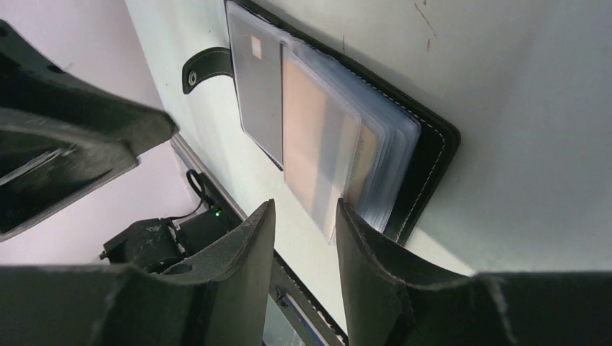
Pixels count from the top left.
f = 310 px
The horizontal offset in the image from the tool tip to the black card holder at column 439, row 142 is 4 centimeters right.
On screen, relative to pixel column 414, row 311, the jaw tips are higher.
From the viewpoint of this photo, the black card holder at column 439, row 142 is 10 centimeters away.
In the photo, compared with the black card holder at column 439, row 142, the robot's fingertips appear lower.
